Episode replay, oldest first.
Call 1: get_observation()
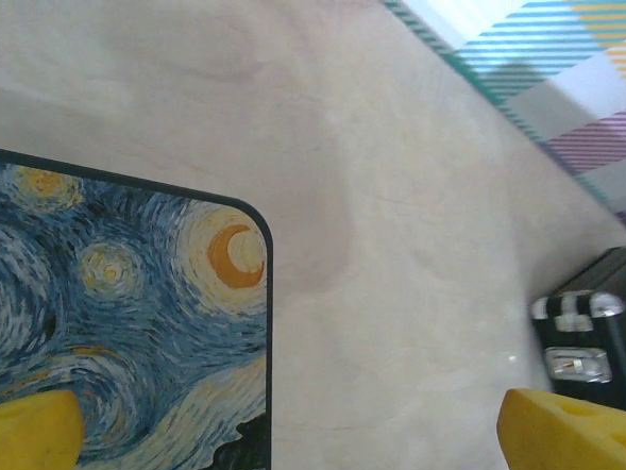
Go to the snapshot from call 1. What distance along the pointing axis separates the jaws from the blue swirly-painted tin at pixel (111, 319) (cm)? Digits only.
4.6
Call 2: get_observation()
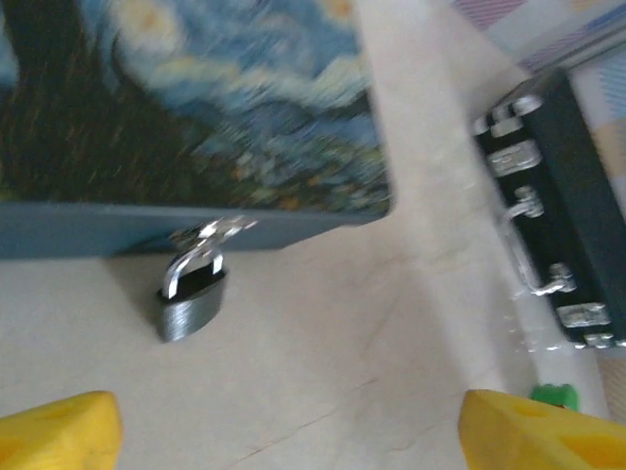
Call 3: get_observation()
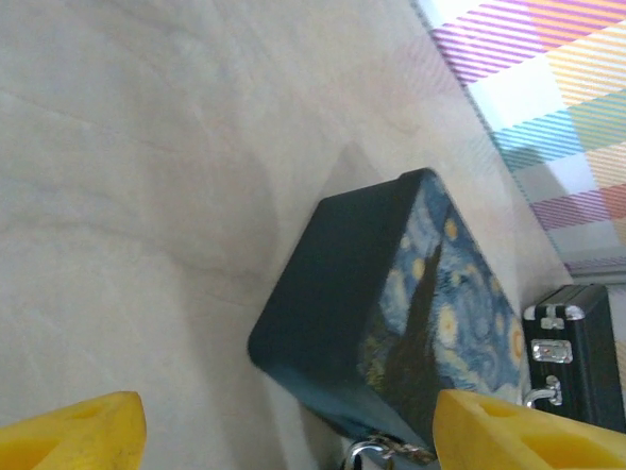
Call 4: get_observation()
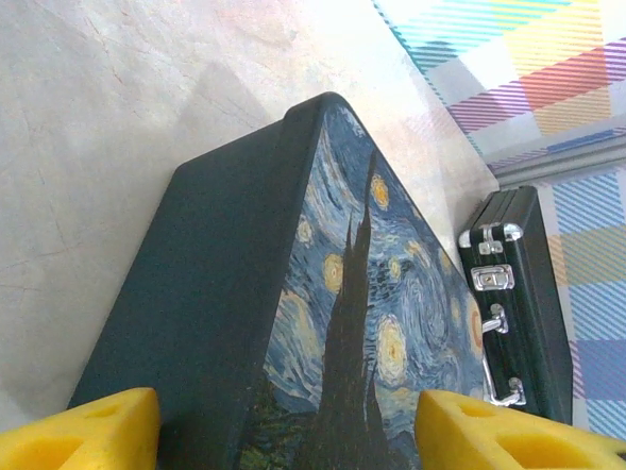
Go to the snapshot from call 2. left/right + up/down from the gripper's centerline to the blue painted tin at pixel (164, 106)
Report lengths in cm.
3.6 left / 5.8 up
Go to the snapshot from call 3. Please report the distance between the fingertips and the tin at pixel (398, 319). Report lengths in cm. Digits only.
10.9
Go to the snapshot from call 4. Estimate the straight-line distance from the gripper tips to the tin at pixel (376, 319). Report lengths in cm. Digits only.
5.3
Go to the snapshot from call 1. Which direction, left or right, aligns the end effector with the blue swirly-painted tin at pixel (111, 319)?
left
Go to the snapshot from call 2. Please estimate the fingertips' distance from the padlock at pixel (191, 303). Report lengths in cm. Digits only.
8.4
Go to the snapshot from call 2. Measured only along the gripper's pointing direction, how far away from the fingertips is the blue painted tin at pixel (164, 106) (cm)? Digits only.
6.2
